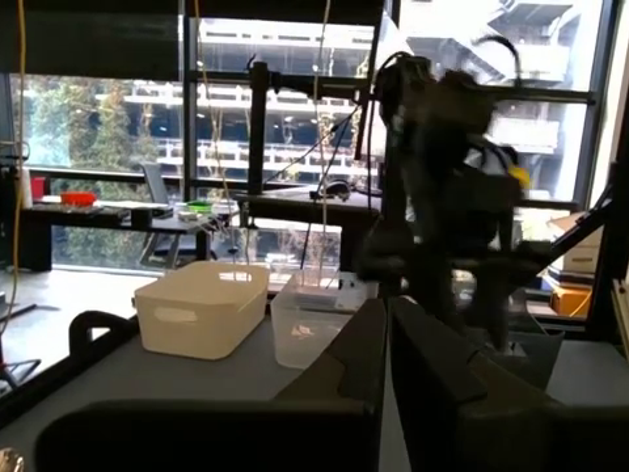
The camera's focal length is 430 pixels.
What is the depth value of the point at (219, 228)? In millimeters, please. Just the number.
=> 2418
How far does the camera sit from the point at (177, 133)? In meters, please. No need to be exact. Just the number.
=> 3.38
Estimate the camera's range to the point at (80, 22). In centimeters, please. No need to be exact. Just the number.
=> 328
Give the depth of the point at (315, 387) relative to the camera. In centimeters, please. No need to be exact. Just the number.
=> 6
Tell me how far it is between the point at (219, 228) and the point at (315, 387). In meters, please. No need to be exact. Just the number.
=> 2.42
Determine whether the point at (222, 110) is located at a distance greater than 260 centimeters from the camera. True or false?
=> true
